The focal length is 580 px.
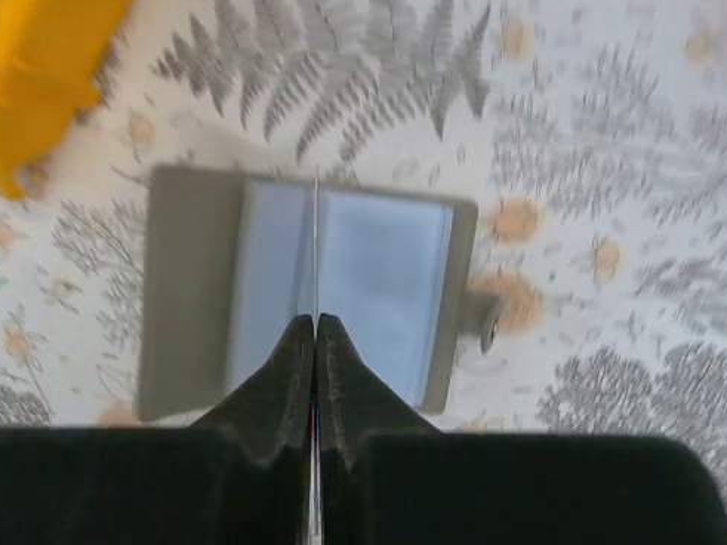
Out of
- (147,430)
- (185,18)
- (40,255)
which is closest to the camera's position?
(147,430)

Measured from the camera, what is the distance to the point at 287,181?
0.903 feet

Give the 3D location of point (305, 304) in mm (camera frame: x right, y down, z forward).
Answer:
(-25, 14, 252)

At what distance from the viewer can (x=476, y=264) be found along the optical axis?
278 mm

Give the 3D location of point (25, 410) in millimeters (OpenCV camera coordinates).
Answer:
(-183, 75, 302)

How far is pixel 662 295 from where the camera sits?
0.907ft

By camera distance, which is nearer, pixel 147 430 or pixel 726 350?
pixel 147 430

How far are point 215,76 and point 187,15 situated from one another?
0.031 metres

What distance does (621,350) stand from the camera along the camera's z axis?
28.2cm

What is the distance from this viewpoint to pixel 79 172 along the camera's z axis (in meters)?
0.279

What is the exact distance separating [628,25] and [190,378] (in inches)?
9.48

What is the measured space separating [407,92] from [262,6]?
7.8 cm

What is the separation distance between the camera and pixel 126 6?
263 mm

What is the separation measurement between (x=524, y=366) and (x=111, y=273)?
0.688 feet

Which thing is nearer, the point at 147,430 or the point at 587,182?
the point at 147,430

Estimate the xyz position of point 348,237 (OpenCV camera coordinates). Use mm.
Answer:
(-7, -17, 277)

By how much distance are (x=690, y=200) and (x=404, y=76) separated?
140mm

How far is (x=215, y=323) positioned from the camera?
9.33 inches

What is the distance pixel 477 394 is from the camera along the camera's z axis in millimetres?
289

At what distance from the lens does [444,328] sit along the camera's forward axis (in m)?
0.282

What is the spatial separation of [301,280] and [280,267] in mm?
11

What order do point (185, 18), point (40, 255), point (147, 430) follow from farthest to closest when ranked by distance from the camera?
point (40, 255), point (185, 18), point (147, 430)
